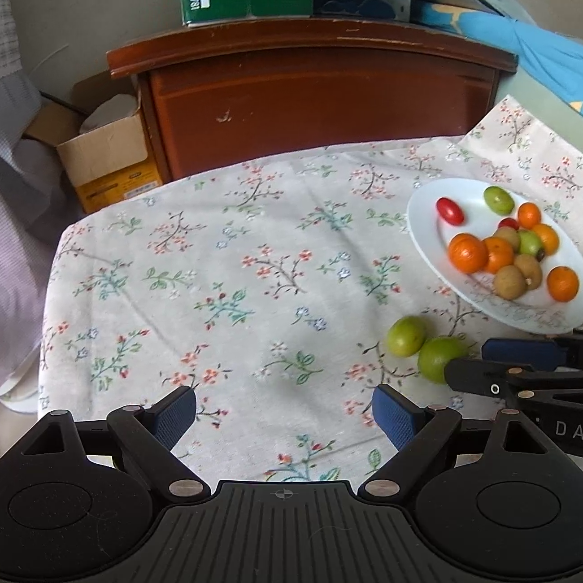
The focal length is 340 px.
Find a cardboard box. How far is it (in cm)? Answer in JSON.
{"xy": [108, 163], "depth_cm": 38.3}
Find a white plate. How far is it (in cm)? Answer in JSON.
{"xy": [534, 312], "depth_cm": 21.3}
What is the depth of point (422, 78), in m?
0.302
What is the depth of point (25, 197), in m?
0.326
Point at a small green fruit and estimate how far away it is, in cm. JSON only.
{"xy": [407, 335], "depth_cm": 19.7}
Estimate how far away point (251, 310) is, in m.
0.236
